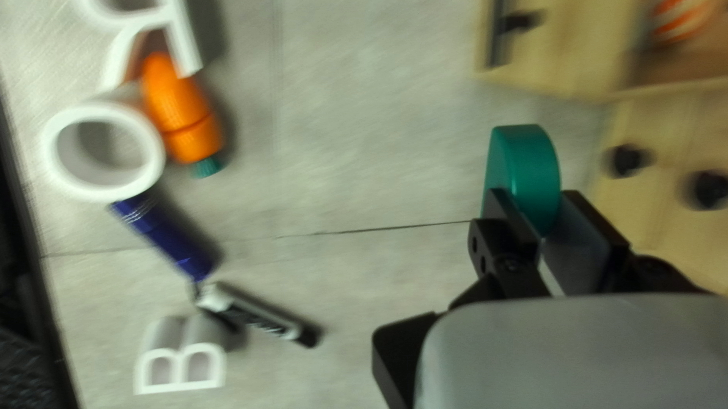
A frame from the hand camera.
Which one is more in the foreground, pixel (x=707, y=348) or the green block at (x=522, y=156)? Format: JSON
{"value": "pixel (x=707, y=348)"}
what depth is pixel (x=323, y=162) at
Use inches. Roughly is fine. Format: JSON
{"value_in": 13}
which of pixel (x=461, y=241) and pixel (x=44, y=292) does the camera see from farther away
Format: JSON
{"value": "pixel (x=461, y=241)"}
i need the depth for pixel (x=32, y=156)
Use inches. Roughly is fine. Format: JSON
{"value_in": 11}
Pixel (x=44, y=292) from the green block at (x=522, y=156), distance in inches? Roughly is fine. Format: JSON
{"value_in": 14}
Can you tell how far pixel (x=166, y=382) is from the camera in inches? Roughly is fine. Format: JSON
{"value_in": 13}
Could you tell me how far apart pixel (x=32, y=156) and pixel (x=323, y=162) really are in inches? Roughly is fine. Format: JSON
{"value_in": 8}
